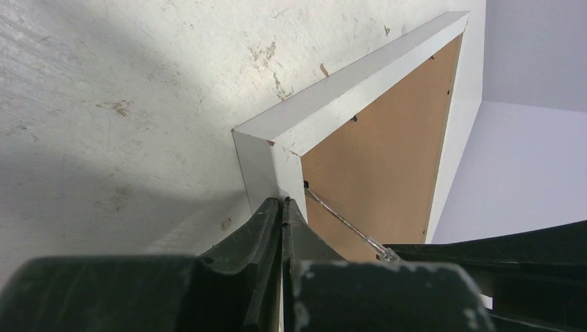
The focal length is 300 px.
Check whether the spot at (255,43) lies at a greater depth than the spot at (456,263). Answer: no
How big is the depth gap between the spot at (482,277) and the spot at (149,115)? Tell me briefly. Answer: About 5.2 cm.
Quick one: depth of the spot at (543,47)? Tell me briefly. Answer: About 57.1 cm from the camera.
